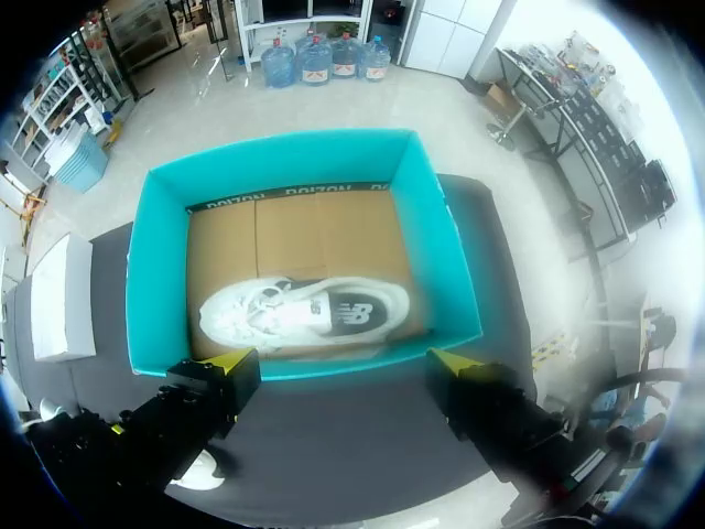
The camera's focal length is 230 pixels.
What's the camera depth reading for the spot at pixel (519,273)? -> 1.27 m
The spot at pixel (251,207) or the spot at pixel (529,277): which one is farther away from the camera? -> The spot at pixel (529,277)
Report the depth value at the spot at pixel (258,298). -> 0.26 m
Give me the range from the camera to the spot at pixel (273,118). -> 1.46 m
What's nearer the camera in this picture, the spot at pixel (454,150) or the spot at pixel (256,326)? -> The spot at pixel (256,326)
